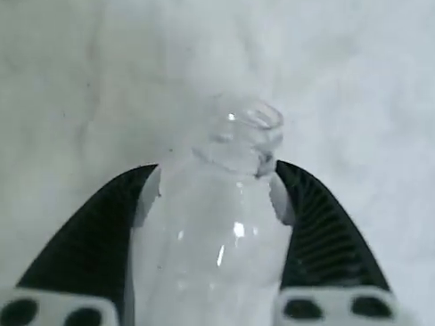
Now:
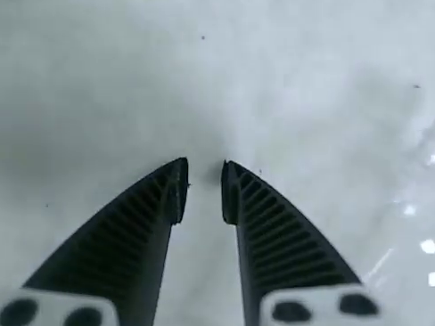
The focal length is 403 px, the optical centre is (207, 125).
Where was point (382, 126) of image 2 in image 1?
out of view
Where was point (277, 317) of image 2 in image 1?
on the gripper
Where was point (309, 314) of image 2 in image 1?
on the gripper
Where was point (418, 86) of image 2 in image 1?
out of view
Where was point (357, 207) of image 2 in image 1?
out of view
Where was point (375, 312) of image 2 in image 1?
on the gripper
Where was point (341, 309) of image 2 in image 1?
on the gripper
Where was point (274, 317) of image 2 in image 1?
on the gripper
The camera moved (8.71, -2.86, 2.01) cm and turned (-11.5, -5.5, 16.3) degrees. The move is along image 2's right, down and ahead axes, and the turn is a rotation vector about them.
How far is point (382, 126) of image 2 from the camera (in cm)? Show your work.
Match in image 1: out of view, so can't triangulate
Depth ≈ 13.1 cm
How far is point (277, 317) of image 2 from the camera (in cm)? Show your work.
Match in image 1: it moves with the camera, so can't triangulate
Depth ≈ 7.4 cm
